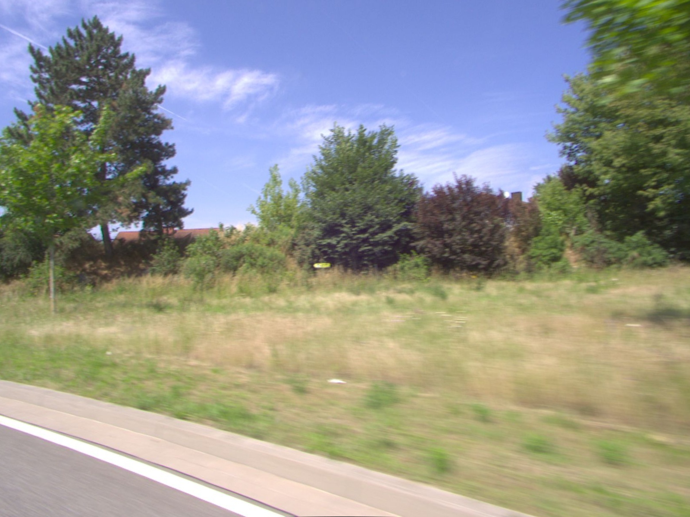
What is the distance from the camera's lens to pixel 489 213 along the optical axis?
19.4 m

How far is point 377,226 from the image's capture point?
20.1 meters

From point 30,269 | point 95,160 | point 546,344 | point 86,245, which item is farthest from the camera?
point 86,245

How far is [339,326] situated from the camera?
23.4ft

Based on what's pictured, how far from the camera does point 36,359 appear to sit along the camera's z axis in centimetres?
633

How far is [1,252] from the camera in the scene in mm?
21289

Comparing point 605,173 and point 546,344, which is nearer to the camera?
point 546,344

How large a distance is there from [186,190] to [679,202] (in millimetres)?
25808

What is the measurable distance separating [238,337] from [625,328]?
569cm

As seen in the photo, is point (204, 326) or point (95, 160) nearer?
point (204, 326)

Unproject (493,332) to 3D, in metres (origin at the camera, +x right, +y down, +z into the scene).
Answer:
(2.03, 0.98, 5.81)

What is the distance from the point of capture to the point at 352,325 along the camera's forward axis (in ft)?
23.3

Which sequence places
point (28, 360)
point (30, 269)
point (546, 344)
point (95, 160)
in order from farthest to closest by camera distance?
point (30, 269), point (95, 160), point (28, 360), point (546, 344)

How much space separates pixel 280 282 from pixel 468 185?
31.8ft

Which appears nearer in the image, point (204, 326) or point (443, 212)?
point (204, 326)

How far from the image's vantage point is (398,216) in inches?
845

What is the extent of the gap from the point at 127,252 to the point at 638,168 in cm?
2636

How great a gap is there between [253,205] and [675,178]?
21.5 metres

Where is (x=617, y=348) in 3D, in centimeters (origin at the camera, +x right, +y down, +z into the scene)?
(327, 104, 509)

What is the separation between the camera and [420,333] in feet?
18.6

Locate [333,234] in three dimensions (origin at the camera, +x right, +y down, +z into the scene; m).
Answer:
(-0.61, -1.17, 21.26)

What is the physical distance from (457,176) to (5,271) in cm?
2290

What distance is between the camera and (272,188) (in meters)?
24.3
